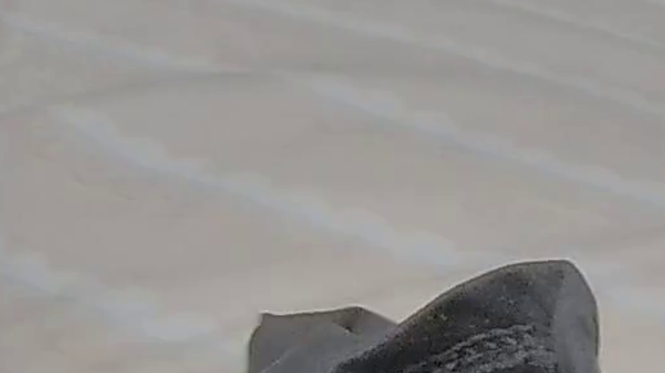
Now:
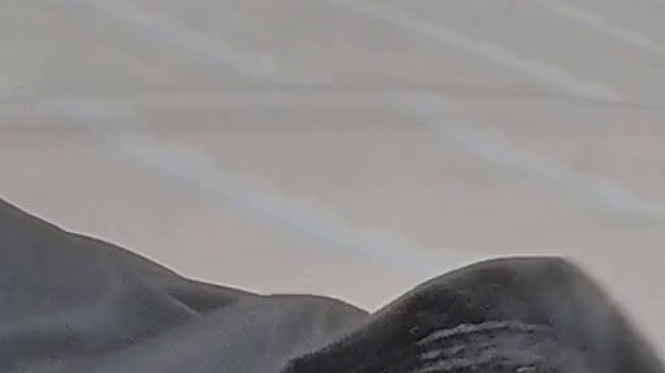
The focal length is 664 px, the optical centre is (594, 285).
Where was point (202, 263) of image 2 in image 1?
out of view
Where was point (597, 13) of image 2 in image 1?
out of view
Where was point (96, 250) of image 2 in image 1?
out of view
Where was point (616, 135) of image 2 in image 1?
out of view
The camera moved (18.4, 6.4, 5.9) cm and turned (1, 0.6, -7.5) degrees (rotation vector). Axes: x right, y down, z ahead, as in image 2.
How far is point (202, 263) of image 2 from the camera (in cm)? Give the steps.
Match in image 1: out of view, so can't triangulate
Depth ≈ 19.4 cm
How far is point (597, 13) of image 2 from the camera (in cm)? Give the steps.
Match in image 1: out of view, so can't triangulate
Depth ≈ 38.9 cm
